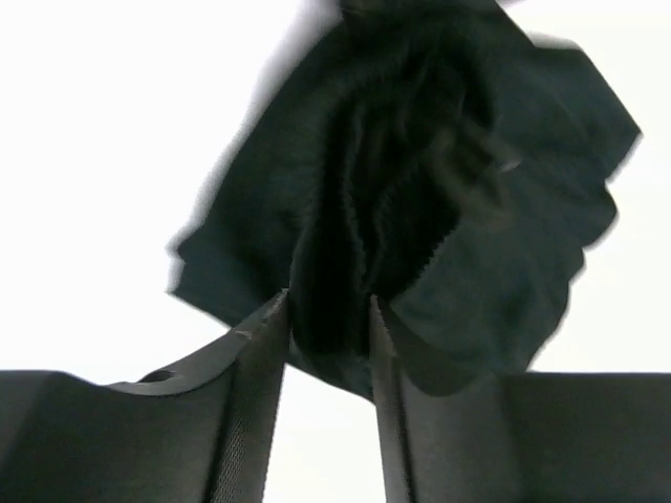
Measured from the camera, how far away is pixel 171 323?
0.812 feet

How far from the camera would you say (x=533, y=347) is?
0.972 feet

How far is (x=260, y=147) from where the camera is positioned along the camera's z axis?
0.217 metres

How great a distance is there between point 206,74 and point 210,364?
19.3cm

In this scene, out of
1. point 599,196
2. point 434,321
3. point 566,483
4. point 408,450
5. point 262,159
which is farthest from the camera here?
point 599,196

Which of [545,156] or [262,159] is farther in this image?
[545,156]

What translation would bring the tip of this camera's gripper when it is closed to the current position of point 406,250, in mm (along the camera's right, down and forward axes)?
(39, -18, 76)

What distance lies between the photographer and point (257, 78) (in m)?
0.234

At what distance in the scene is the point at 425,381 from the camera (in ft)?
0.235

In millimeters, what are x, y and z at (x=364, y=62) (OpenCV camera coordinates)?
(10, -93, 205)

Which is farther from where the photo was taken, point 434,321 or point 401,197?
point 434,321

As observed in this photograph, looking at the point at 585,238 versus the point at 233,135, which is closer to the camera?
the point at 233,135

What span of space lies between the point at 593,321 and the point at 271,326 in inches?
12.91

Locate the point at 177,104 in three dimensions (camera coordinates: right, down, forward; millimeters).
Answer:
(-92, -80, 225)

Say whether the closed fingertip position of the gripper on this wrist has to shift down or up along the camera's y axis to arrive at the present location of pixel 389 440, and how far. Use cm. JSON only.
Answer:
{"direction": "down", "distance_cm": 2.3}

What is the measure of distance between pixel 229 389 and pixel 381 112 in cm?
17.2

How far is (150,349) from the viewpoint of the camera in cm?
24.7

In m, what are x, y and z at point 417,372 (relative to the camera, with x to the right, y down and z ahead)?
(0.014, 0.024, 0.078)

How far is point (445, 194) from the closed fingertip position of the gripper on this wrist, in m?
0.114

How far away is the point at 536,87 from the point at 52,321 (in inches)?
12.17

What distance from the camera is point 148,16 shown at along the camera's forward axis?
0.213m

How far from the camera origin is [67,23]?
0.205m

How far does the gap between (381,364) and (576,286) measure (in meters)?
0.287

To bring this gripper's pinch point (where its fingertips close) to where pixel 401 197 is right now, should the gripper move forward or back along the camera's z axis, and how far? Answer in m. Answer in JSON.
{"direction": "forward", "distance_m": 0.072}

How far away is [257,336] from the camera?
10.0cm

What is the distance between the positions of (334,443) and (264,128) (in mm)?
222

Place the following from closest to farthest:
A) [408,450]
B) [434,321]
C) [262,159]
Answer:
1. [408,450]
2. [262,159]
3. [434,321]
